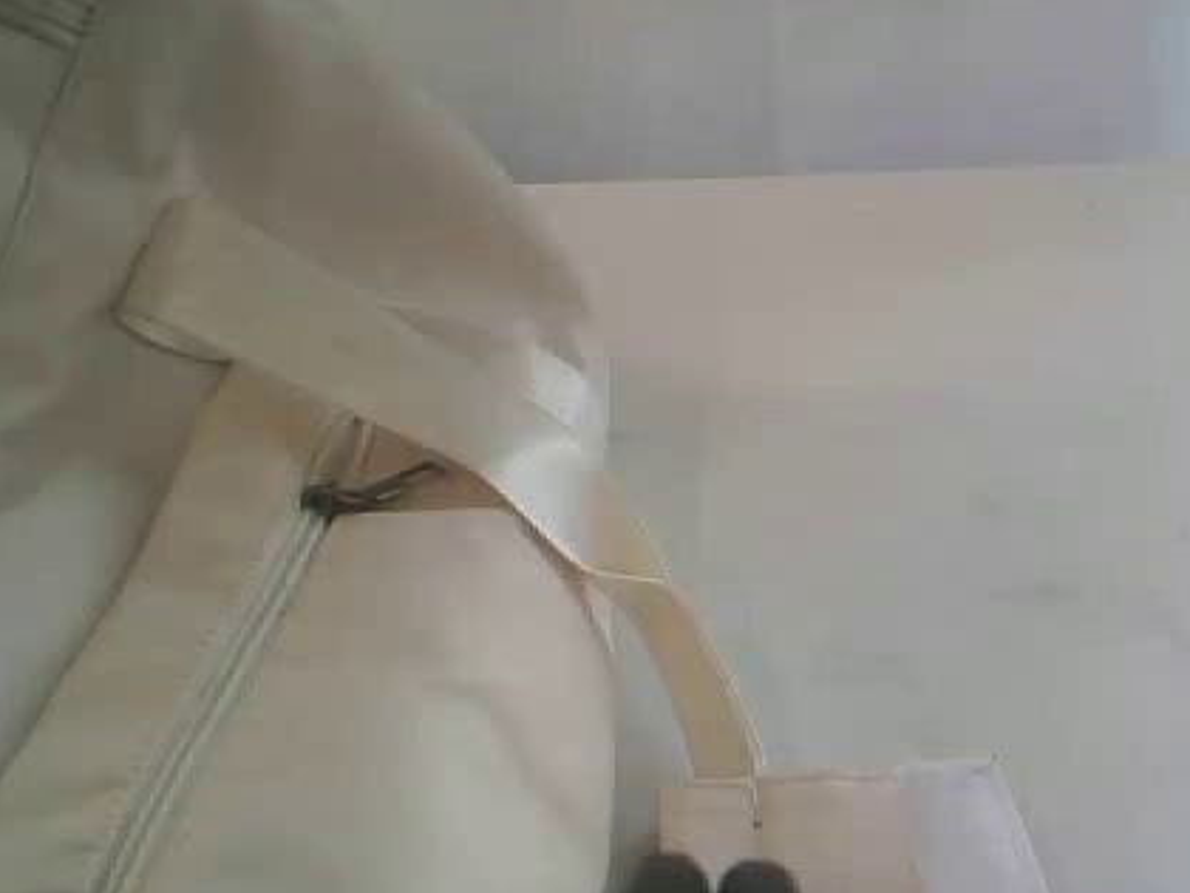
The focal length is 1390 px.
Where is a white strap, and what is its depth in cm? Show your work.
Position in the image: (216, 290)
Endpoints: (170, 206), (702, 625)
Size in the image = √((702 - 170)² + (625 - 206)²) = 677 px
Physical size ≈ 17.0 cm
Distance from the camera = focal length × physical size / size in the image = 1390 × 17.0 / 677 = 34.9 cm
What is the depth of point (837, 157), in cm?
73.8
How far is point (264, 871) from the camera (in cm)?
23.7
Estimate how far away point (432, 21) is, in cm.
70.6
